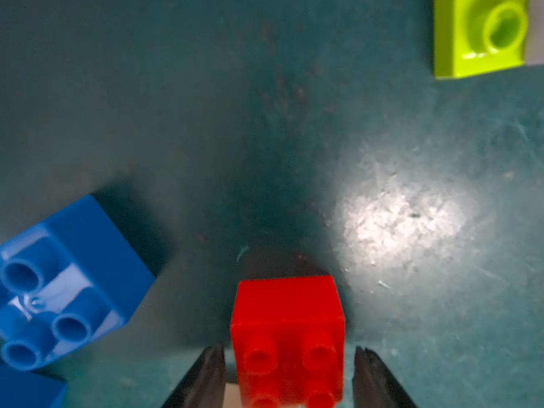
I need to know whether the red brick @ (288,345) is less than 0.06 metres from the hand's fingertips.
Yep
